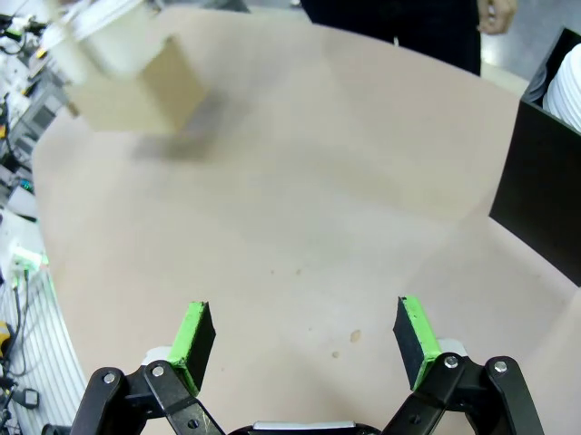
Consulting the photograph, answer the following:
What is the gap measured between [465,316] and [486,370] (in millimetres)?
167

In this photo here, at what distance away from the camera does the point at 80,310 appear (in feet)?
1.283

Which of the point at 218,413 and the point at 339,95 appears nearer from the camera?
the point at 218,413

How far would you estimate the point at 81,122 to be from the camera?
2.134 feet

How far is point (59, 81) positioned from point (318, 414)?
94.55 inches

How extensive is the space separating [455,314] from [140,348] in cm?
32.2

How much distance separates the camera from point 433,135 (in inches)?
12.32

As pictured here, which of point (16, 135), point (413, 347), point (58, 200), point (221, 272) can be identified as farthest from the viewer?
point (16, 135)

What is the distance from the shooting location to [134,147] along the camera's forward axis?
0.497 m

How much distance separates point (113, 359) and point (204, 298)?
15.2 cm

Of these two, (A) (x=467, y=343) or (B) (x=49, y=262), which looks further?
(B) (x=49, y=262)

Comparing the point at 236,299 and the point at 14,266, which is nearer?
the point at 236,299

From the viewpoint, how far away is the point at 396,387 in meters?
0.230

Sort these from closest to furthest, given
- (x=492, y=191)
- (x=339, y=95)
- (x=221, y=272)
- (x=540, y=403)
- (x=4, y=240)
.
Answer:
(x=540, y=403) < (x=492, y=191) < (x=221, y=272) < (x=339, y=95) < (x=4, y=240)

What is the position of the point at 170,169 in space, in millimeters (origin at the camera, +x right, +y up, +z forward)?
(-165, 76, 434)

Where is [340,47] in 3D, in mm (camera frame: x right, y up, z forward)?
(73, 256, 426)

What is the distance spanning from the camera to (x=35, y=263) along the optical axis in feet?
2.236

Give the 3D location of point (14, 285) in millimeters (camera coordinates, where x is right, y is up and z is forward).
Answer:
(-709, -157, 630)

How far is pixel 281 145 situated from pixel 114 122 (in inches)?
8.84

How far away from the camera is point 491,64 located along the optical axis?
4.410 feet

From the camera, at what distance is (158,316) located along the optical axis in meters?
0.339

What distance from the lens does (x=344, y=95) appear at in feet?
1.243

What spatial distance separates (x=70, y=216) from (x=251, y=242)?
38.4 cm
